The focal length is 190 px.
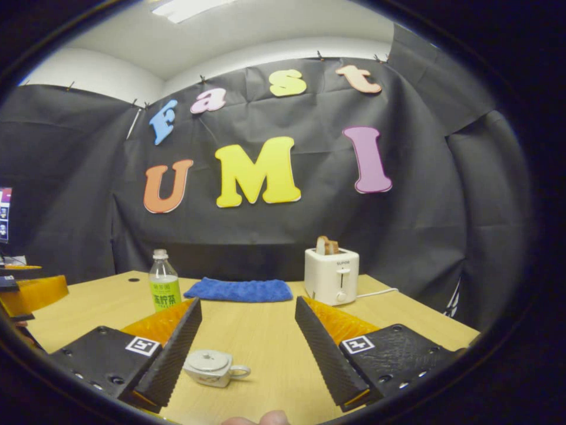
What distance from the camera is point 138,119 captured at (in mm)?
972

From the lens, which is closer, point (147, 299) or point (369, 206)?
point (147, 299)

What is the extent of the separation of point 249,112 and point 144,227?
0.853 meters

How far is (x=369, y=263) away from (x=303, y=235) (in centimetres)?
30.2

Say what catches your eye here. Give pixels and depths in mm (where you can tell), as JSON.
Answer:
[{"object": "white toaster", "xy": [331, 284], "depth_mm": 441}, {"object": "folded blue towel", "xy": [238, 290], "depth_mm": 550}, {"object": "small white teapot", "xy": [211, 367]}]

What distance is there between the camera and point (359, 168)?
0.644m

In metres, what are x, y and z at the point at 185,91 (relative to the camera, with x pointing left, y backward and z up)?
(0.650, -0.959, 1.023)

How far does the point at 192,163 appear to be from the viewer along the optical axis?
799 millimetres

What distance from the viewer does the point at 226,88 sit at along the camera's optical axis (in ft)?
2.901

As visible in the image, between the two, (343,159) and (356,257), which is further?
(343,159)

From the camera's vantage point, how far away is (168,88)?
3.670 ft

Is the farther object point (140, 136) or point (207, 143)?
point (140, 136)

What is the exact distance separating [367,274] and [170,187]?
993 mm

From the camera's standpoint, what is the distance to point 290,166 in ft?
2.363

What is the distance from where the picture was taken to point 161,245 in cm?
72.5

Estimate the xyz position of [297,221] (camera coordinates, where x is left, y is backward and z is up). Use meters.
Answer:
(-0.053, -0.685, -0.035)

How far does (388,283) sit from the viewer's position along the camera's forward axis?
62.0 cm

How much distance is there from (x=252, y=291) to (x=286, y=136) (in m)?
0.695
